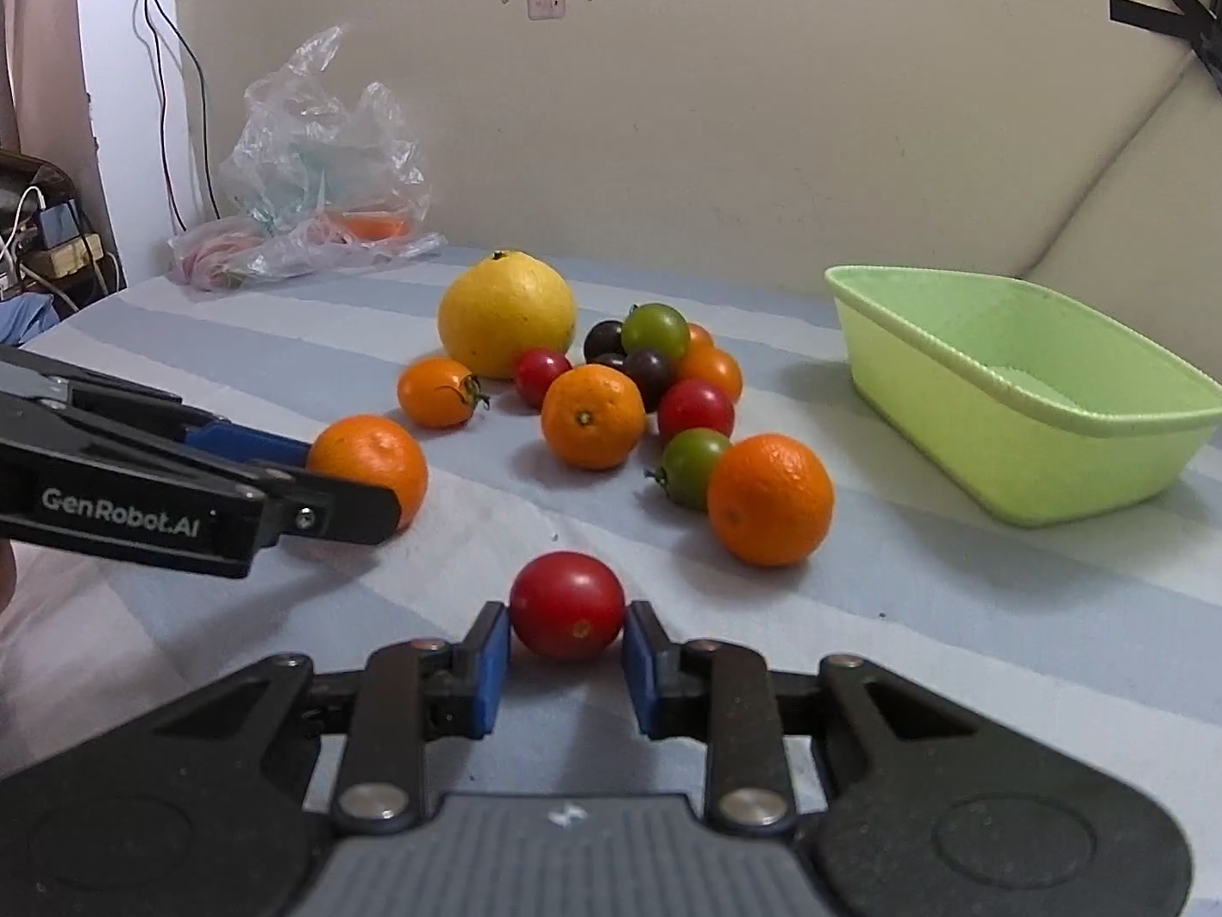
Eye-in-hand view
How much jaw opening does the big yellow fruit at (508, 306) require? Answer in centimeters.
6.1 centimeters.
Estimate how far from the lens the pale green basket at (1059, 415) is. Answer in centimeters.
15.5 centimeters.
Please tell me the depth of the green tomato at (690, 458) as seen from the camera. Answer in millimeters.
207 millimeters.
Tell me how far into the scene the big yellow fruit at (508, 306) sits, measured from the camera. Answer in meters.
0.265 meters.
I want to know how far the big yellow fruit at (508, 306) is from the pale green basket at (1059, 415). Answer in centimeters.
21.4 centimeters.
